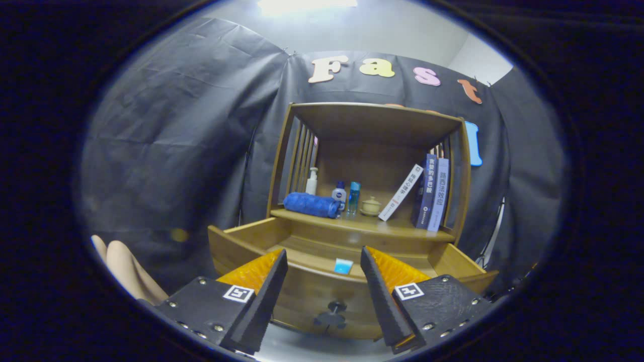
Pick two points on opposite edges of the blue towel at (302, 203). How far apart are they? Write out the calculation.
Physical span ≈ 16.7 cm
Edges: (283, 200), (338, 209)
Apparent span = √((338 − 283)² + (209 − 200)²) = 56 px
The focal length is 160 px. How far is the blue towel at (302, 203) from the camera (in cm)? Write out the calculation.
Distance from the camera = focal length × physical span ÷ apparent span = 160 × 16.7 ÷ 56 = 47.7 cm
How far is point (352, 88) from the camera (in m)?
0.806
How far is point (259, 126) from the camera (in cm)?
80.4
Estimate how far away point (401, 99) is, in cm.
73.7
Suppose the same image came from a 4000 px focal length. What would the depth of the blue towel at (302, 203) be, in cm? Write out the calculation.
Distance from the camera = focal length × physical span ÷ apparent span = 4000 × 16.7 ÷ 56 = 1192.9 cm
